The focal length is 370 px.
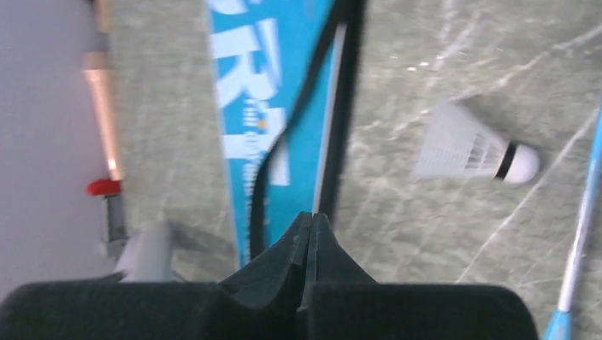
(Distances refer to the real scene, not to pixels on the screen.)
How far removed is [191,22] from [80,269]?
22.11 inches

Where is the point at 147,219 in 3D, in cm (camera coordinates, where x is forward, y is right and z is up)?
(68.4, -27.4, -9.0)

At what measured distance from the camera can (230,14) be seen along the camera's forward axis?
0.41 metres

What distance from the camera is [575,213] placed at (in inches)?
9.15

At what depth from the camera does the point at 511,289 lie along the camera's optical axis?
0.27 meters

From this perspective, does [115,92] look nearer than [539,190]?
No

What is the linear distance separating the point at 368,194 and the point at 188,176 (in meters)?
0.31

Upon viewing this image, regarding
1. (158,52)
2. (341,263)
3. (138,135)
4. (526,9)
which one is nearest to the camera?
(341,263)

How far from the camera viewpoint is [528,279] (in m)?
0.26

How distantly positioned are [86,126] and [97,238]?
22.9cm

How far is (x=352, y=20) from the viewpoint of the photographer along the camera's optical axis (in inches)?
12.28

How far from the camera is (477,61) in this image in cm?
25.8

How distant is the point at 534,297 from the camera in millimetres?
259

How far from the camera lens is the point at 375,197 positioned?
33.8cm

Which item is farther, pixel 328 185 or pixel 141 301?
pixel 328 185

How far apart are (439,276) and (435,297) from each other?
30.7 centimetres

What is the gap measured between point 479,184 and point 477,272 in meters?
0.07

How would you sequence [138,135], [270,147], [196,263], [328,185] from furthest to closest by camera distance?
[138,135] > [196,263] > [270,147] > [328,185]

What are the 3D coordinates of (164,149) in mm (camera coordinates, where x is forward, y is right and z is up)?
(590, -210, 32)

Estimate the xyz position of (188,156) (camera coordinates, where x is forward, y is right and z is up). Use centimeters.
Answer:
(54.7, -16.1, 1.9)

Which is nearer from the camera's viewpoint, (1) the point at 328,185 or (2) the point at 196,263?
(1) the point at 328,185

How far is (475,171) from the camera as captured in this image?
270 mm

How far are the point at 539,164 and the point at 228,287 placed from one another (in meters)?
0.24
